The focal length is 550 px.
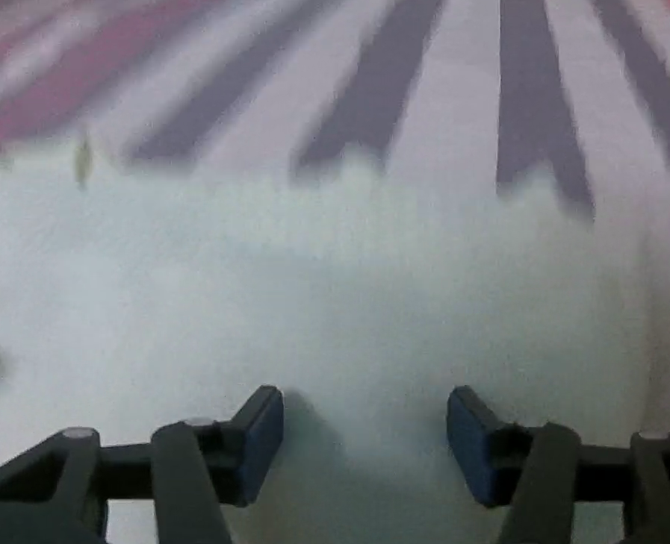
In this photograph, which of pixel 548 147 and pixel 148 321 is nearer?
pixel 148 321

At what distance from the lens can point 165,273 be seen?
0.216 meters

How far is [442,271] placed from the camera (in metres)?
0.213

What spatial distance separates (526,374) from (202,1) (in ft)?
1.648

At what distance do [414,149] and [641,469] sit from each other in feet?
0.752

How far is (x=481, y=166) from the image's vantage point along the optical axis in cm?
26.7

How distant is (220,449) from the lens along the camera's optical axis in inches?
4.06

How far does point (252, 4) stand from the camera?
494 mm

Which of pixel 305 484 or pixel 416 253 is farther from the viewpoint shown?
pixel 416 253

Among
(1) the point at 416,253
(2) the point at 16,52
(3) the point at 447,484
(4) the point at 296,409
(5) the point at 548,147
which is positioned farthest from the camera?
(2) the point at 16,52

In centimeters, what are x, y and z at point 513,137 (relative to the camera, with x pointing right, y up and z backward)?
(9.8, 7.5, -28.8)

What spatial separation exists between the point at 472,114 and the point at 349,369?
19.3cm

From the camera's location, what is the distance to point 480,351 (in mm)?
186

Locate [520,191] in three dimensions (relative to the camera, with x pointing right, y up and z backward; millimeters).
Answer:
(88, 38, -250)

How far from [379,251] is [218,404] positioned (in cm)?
9.0

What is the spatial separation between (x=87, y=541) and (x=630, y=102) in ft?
1.264

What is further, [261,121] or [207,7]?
[207,7]

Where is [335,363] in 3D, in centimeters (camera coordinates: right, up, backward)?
(0.0, -3.0, -18.4)

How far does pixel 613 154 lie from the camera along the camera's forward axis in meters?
0.275

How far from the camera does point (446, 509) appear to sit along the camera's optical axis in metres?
0.144

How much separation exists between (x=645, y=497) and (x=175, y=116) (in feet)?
1.058

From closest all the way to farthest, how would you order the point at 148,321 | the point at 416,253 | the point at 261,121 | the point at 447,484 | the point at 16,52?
1. the point at 447,484
2. the point at 148,321
3. the point at 416,253
4. the point at 261,121
5. the point at 16,52

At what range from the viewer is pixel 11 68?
43.3 centimetres
